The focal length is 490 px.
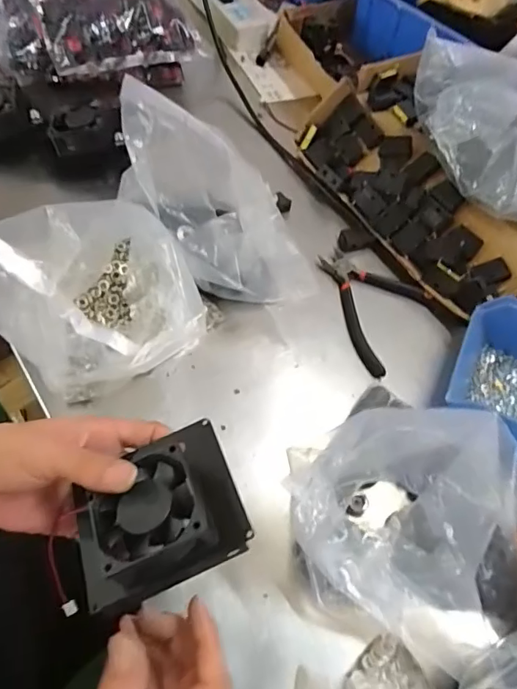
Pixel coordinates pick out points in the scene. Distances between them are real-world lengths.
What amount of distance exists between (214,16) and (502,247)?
523mm

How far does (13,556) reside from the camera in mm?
475

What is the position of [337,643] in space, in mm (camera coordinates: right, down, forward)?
(57, 217, 340)

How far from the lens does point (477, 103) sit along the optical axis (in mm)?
487

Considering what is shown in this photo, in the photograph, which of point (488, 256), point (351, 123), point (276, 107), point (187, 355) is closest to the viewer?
point (187, 355)

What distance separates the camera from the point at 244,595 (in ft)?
1.153

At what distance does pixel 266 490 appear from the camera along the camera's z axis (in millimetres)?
399

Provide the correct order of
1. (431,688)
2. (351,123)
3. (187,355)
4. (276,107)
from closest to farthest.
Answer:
1. (431,688)
2. (187,355)
3. (351,123)
4. (276,107)

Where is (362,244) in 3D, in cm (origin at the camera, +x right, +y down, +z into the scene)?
(11.5, -10.6, 55.0)

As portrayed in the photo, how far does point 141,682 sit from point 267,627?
0.136 m

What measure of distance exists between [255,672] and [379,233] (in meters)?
0.433

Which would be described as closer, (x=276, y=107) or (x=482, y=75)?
(x=482, y=75)

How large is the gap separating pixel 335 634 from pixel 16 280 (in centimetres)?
34.7

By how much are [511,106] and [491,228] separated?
0.112 m

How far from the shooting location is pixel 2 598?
448 mm

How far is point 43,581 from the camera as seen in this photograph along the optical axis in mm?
454

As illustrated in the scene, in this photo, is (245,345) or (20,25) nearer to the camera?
(245,345)

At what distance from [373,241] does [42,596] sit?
1.612 ft

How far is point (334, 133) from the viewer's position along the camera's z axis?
59.9cm

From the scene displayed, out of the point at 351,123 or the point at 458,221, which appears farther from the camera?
the point at 351,123

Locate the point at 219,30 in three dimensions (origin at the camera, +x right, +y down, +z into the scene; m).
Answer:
(-0.057, -0.449, 0.740)

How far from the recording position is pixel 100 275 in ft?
1.515

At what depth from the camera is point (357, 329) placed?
494 millimetres
